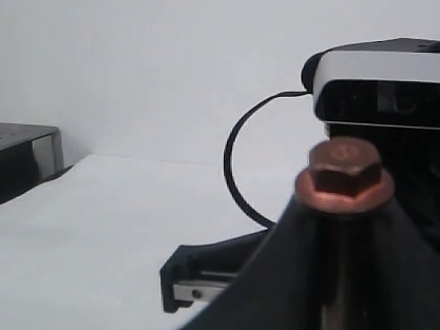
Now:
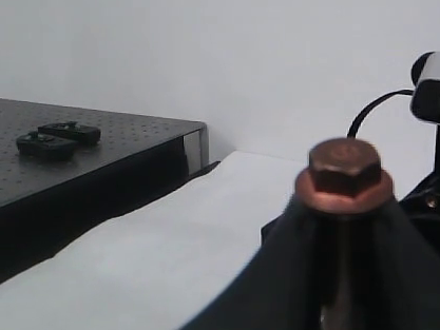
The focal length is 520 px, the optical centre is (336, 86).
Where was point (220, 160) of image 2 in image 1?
[74, 164]
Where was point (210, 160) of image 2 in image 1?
[65, 164]
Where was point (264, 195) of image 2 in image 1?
[115, 194]
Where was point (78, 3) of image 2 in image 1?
out of view
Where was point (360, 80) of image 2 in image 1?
[215, 76]
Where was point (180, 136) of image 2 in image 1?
[28, 141]
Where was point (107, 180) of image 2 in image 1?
out of view
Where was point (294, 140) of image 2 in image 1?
[153, 139]
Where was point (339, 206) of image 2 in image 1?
moved
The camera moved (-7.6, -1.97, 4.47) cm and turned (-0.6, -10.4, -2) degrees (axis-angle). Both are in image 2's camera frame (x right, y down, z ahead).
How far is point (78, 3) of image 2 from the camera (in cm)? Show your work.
Match in image 1: out of view, so can't triangulate
Estimated depth ≈ 96.4 cm
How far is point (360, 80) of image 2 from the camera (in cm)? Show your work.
Match in image 1: (215, 76)
Lens distortion: small
With the camera's turn undone = (215, 76) rotated by (0.6, 10.4, 2) degrees = (312, 68)
Parallax in x = 312 − 360 = -48 px
Pixels from centre = 312 − 336 = -24 px
Depth = (focal length × move right − pixels from centre × move ahead) ÷ parallax = (520 × (-7.6) − (-24) × 4.47) ÷ (-48) = (-3952 − (-107.28)) ÷ (-48) = -3844.72 ÷ (-48) = 80.1 cm
